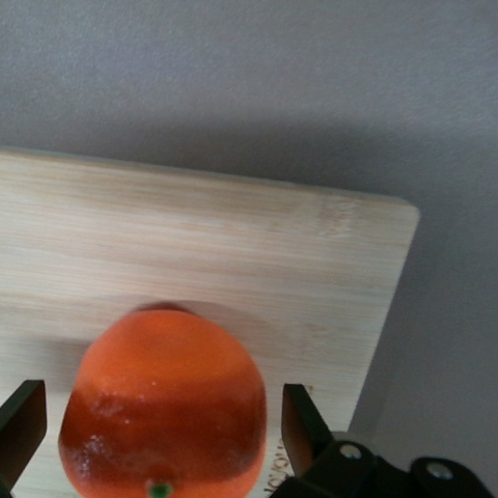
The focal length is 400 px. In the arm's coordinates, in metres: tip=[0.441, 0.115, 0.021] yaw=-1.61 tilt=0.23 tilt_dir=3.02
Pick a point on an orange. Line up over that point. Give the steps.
Orange: at (167, 419)
Going straight down, the gripper lands at: (169, 366)
Offset right in the image ≈ 0.005 m
Offset up in the image ≈ 0.024 m (measured parallel to the ground, though from here the point appears below the landing spot)
Image right, in the arm's axes = (cos(yaw), sin(yaw)) = (cos(-1.61), sin(-1.61)) = (-0.039, -0.999)
Image up, in the arm's axes = (-sin(yaw), cos(yaw)) = (0.999, -0.039)
Move = offset right * image right + offset up * image up = 0.005 * (-0.039, -0.999) + 0.024 * (0.999, -0.039) = (0.024, -0.006) m
Target = tip + move = (0.441, 0.115) + (0.024, -0.006) = (0.465, 0.109) m
Length of the move = sqrt(0.024^2 + (-0.006)^2) = 0.025 m
Lined up to begin with (within 0.02 m)? 0.025 >= 0.02, so no
